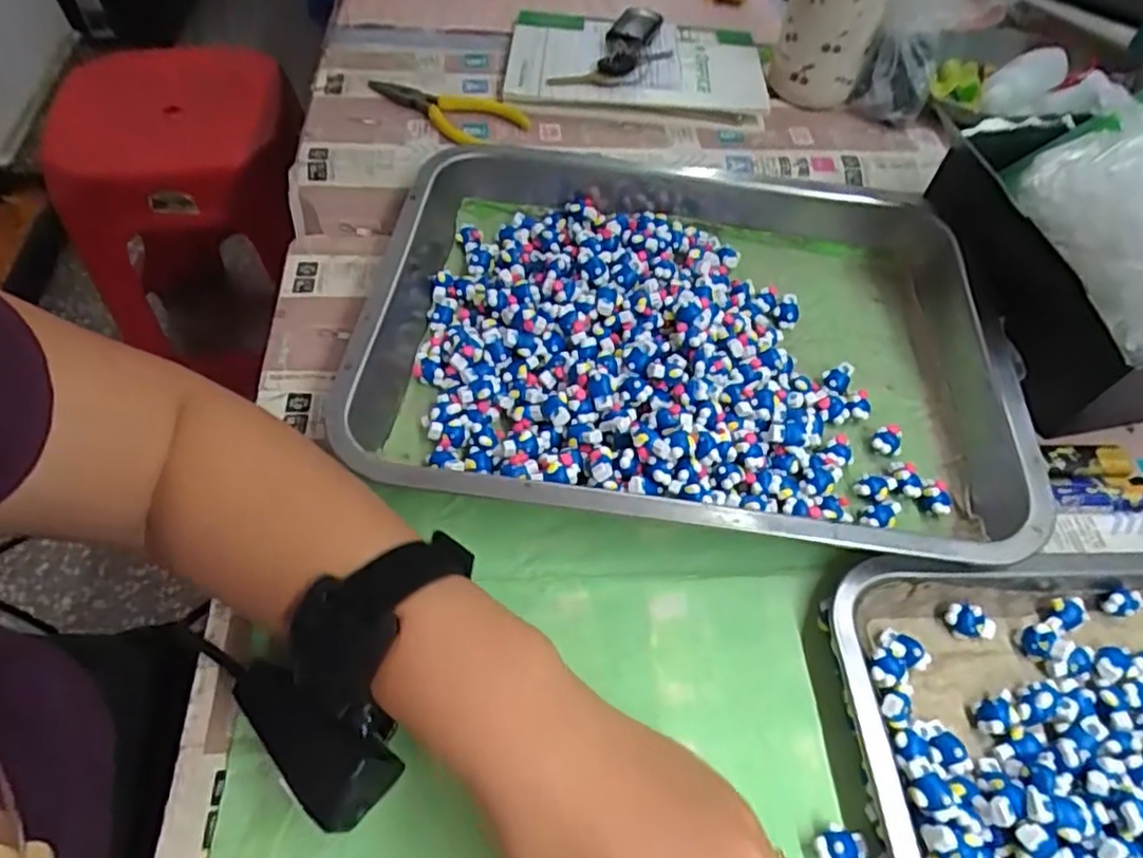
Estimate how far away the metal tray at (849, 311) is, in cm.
39.9
